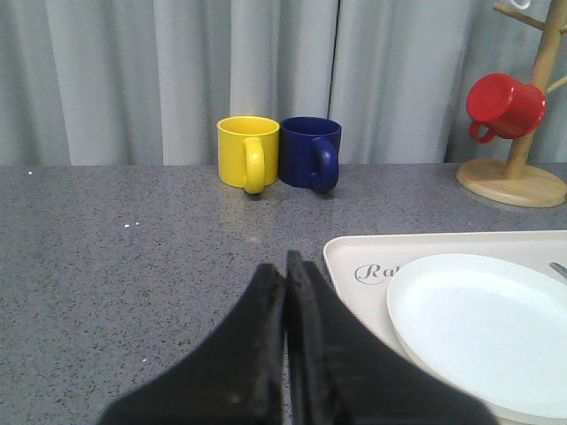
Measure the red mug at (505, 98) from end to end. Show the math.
Physical size ≈ 8.5 cm
Endpoints: (502, 73), (510, 138)
Size in the image = √((510 - 502)² + (138 - 73)²) = 65 px
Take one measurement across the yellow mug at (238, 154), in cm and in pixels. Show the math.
Physical size ≈ 8.4 cm
Endpoints: (218, 154), (277, 154)
Size in the image = 277 - 218 = 59 px
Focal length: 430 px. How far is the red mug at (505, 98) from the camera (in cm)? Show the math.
Depth = focal length · physical size / size in the image = 430 · 8.5 / 65 = 56.2 cm
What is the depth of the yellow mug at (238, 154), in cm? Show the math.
Depth = focal length · physical size / size in the image = 430 · 8.4 / 59 = 61.2 cm
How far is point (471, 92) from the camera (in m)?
0.575
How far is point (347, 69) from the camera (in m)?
0.632
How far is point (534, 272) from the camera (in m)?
0.415
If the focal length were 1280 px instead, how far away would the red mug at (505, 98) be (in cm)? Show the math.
Depth = focal length · physical size / size in the image = 1280 · 8.5 / 65 = 167.4 cm
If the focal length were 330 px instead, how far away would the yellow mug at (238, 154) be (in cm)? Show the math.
Depth = focal length · physical size / size in the image = 330 · 8.4 / 59 = 47.0 cm
